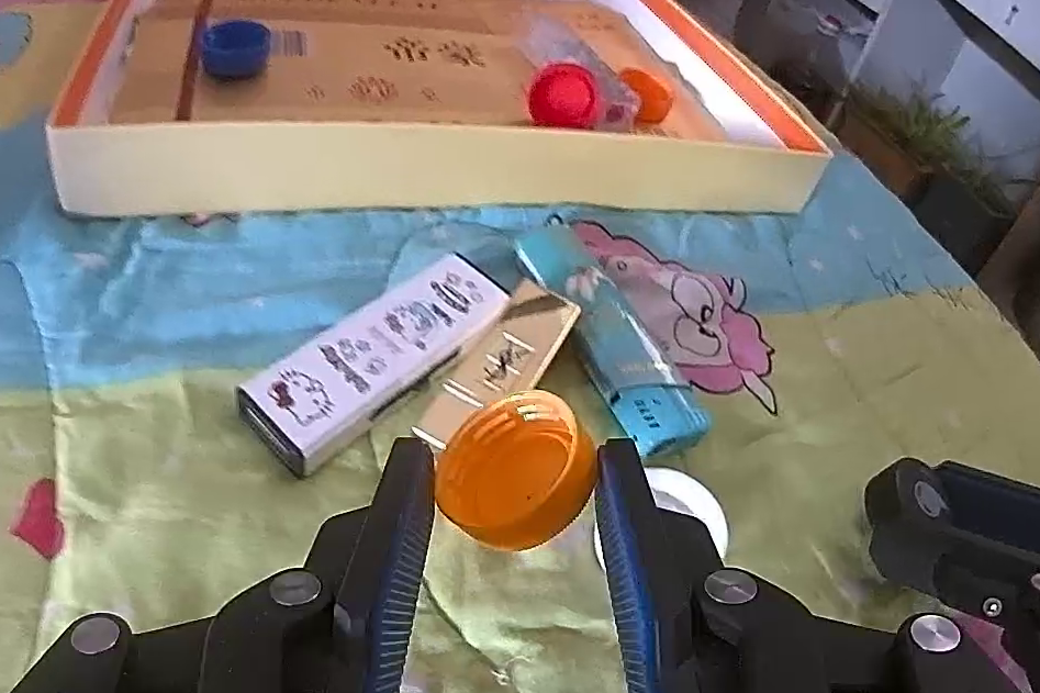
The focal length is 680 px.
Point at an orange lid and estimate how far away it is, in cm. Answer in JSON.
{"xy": [516, 484], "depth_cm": 11.8}
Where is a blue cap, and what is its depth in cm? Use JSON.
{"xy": [234, 48], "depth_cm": 25.7}
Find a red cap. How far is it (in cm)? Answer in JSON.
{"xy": [561, 96], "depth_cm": 27.3}
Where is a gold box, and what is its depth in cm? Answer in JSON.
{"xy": [504, 357], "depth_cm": 16.8}
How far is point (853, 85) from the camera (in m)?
1.33
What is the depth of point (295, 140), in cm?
19.0
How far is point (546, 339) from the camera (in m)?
0.17
